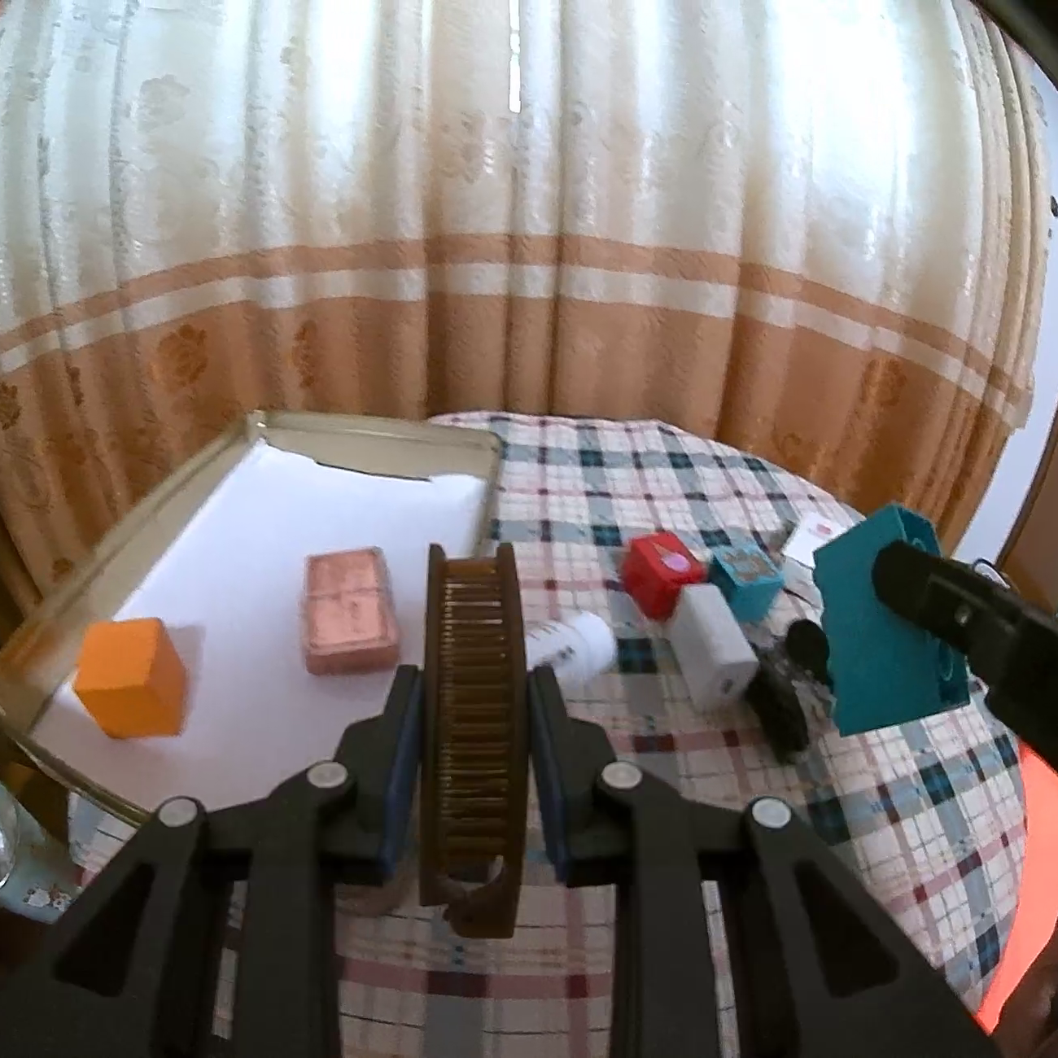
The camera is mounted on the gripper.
A horizontal scan of the image sees the white charger @ [715, 655] before the brown comb @ [476, 710]. At which edge, left or right, does the scan finish?
=> Left.
Imagine showing someone this image flipped left-to-right; which object would they see farther left, the brown comb @ [476, 710] or the white charger @ [715, 655]?
=> The white charger.
Which direction, left or right, would a camera pan that heads away from the orange cube @ [128, 684]?
=> Right.
